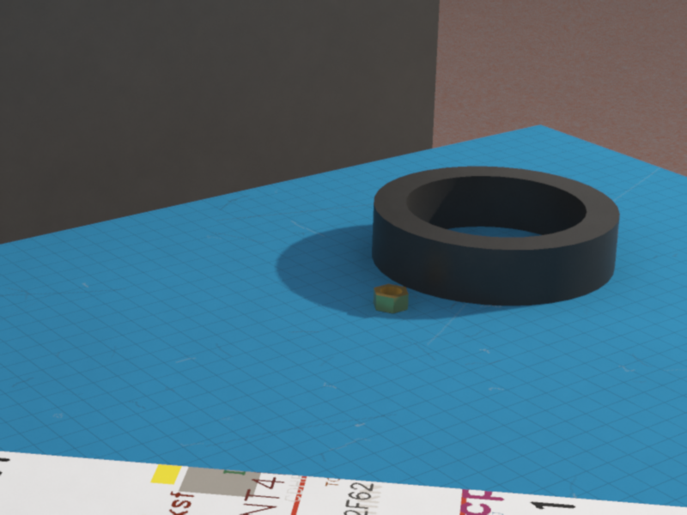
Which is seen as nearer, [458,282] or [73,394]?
[73,394]

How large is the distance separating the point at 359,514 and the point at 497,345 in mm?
138

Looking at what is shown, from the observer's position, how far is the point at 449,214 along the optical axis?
74.5cm

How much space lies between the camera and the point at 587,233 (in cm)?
68.0

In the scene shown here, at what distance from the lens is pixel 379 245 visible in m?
0.698

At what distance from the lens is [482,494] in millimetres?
527

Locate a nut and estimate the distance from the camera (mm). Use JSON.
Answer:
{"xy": [391, 299], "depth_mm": 656}

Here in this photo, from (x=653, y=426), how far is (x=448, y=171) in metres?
0.207

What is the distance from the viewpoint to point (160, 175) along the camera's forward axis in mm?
879

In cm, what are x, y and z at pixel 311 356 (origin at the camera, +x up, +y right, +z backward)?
(-3.7, -1.2, -61.9)

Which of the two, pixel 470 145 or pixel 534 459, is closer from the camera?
pixel 534 459

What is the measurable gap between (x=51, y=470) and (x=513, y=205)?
286mm

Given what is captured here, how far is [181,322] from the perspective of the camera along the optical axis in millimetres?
645

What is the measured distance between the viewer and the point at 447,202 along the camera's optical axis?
0.743 meters

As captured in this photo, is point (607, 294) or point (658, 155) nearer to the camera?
point (607, 294)

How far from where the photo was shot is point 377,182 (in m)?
0.804

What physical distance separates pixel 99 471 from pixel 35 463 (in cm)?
2.1

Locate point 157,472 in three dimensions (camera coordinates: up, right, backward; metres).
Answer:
(-0.069, -0.059, -0.535)
